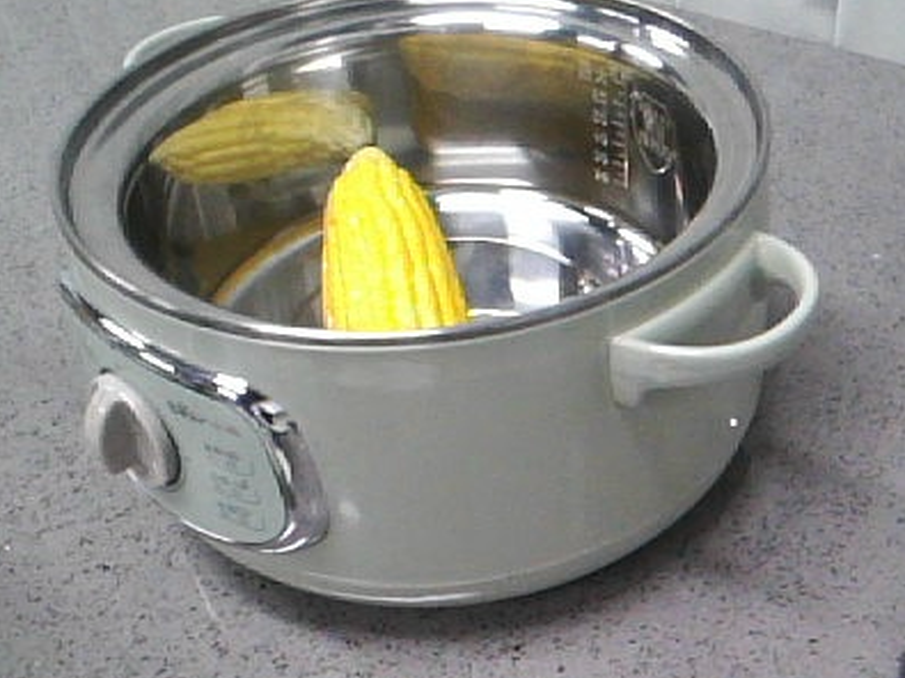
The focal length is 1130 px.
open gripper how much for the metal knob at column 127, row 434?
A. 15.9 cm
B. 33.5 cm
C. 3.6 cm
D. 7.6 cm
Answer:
C.
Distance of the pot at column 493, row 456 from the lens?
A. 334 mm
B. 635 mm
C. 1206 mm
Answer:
A.
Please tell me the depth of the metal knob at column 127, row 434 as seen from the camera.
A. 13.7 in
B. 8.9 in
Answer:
A.
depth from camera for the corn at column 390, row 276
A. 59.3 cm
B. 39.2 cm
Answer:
B.
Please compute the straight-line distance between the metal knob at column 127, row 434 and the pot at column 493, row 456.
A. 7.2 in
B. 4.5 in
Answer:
B.
